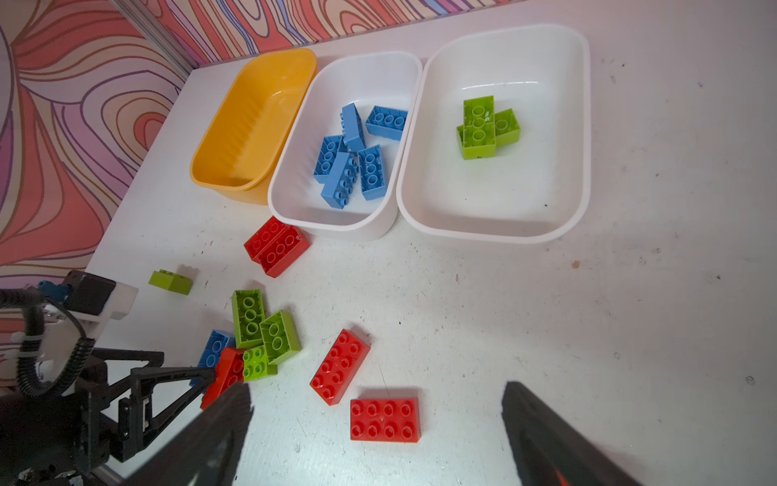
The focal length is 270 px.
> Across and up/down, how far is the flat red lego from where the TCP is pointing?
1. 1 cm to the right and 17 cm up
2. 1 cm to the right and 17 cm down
2. 1 cm to the right and 17 cm down
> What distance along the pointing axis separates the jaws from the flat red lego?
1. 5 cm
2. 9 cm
2. 9 cm
